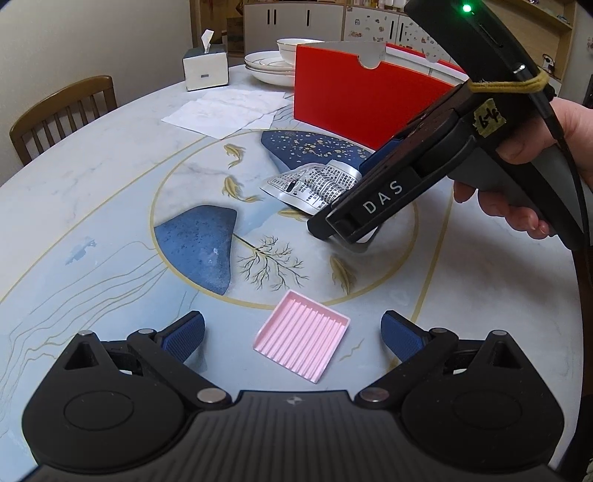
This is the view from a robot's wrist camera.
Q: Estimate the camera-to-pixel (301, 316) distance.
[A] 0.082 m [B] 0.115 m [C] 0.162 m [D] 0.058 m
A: C
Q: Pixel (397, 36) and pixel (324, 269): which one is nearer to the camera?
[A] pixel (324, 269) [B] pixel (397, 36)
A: A
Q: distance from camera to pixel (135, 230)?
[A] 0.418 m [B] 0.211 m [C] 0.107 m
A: B
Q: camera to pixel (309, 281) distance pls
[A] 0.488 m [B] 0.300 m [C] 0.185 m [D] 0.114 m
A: C
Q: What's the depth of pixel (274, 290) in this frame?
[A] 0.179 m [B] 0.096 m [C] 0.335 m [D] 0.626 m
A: A
